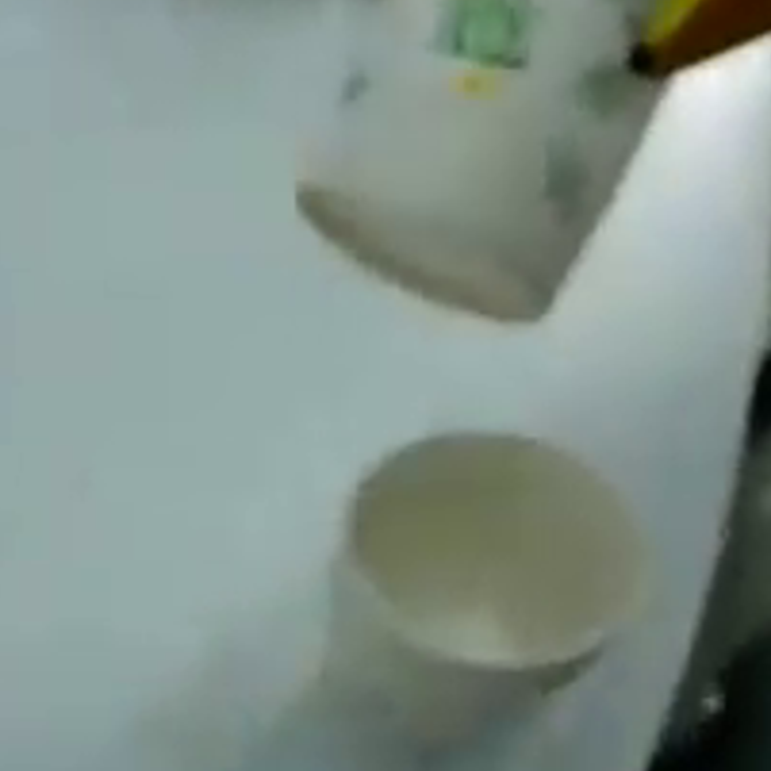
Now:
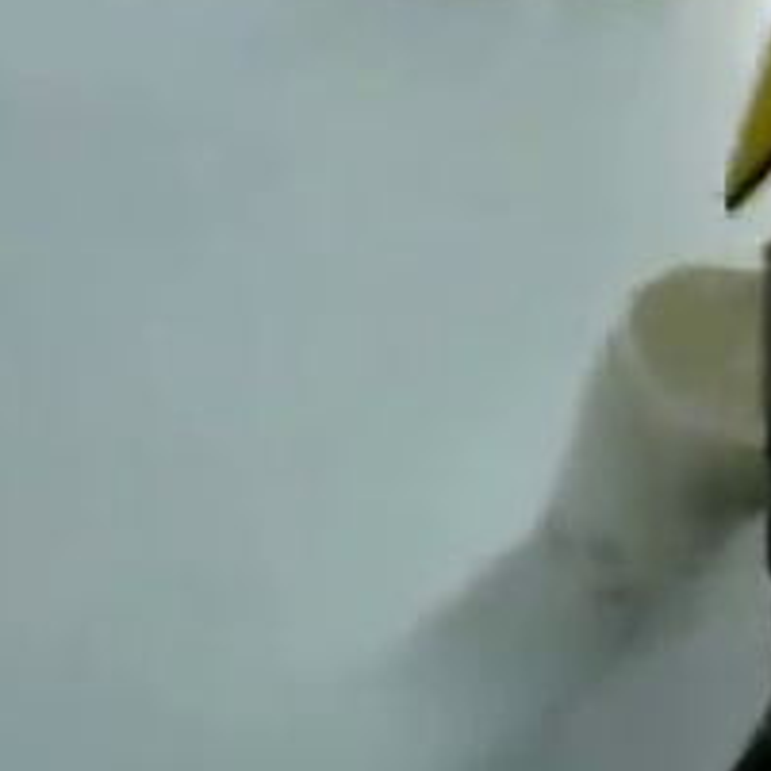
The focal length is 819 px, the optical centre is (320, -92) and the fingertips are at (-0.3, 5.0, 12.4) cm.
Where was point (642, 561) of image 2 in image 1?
[434, 716]
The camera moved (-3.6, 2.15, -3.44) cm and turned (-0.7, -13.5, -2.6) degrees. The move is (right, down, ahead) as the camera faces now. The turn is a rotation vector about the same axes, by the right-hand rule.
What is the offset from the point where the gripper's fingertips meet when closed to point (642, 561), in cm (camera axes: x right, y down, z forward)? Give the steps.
In image 1: (434, 716)
Lens distortion: too large to triangulate
Depth by eye ≈ 17.7 cm
Right of the camera ≈ 9.9 cm
Down from the camera ≈ 20.1 cm
From the fingertips = (right, down, depth) − fingertips = (9.9, 20.1, 17.7) − (-0.3, 5.0, 12.4) = (10.2, 15.1, 5.3) cm
Would the fingertips close on that exact spot? no
